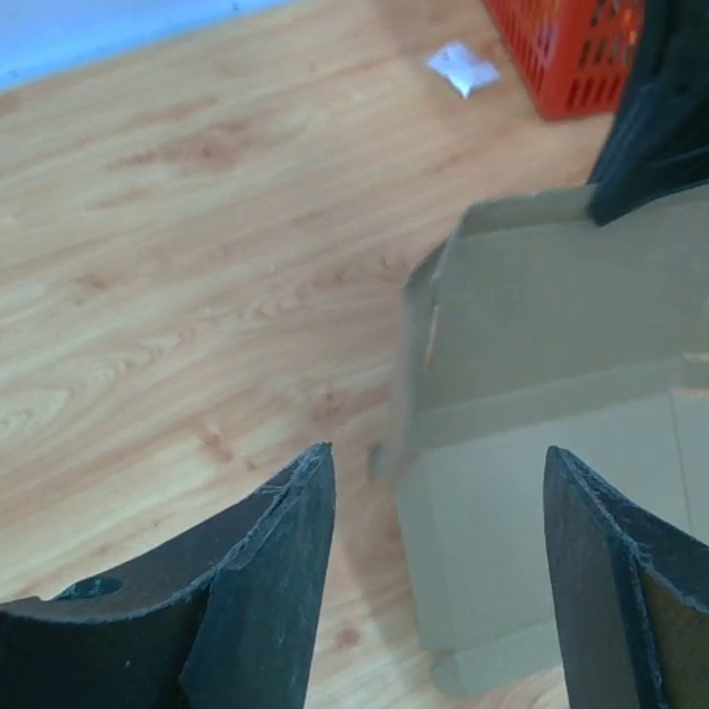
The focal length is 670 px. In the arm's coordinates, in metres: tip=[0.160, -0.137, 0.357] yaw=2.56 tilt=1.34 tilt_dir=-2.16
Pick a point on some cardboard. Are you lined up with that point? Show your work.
Cardboard: at (576, 317)
Going straight down, the gripper lands at: (407, 625)
Error right in the picture ≈ 0.082 m
Error up in the picture ≈ 0.140 m
Picture right, in the arm's axes = (cos(yaw), sin(yaw)) = (cos(2.56), sin(2.56)) = (-0.836, 0.549)
Picture up, in the arm's axes = (-sin(yaw), cos(yaw)) = (-0.549, -0.836)
Move = error right * picture right + error up * picture up = 0.082 * (-0.836, 0.549) + 0.140 * (-0.549, -0.836) = (-0.145, -0.072) m
Goal = tip + move = (0.160, -0.137) + (-0.145, -0.072) = (0.015, -0.209) m
Distance to move = sqrt((-0.145)^2 + (-0.072)^2) = 0.162 m
Lined up (within 0.02 m)? 0.162 >= 0.02, so no
